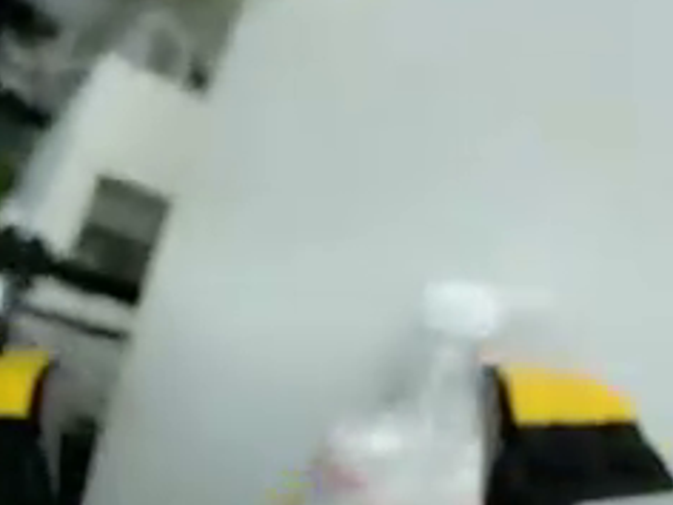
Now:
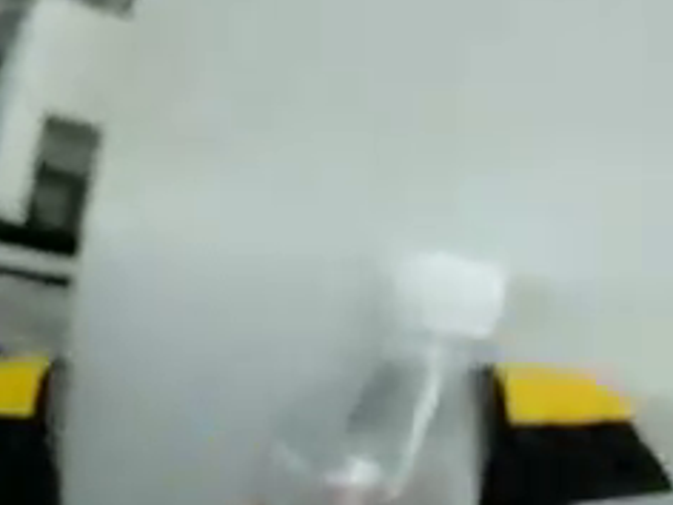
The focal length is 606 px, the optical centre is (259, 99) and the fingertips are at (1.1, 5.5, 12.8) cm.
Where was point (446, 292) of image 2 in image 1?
[455, 316]
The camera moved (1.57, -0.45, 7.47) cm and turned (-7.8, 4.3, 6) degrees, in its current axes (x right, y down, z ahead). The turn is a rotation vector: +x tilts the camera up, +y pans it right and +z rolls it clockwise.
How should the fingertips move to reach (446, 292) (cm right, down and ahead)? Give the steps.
Match in image 1: (455, 316)
Lens distortion: too large to triangulate
Depth by eye ≈ 13.7 cm
Right of the camera ≈ 4.5 cm
Down from the camera ≈ 4.7 cm
Offset = (right, down, depth) - fingertips = (4.5, 4.7, 13.7) - (1.1, 5.5, 12.8) = (3.4, -0.8, 0.9) cm
Would closing now pinch that exact spot? maybe
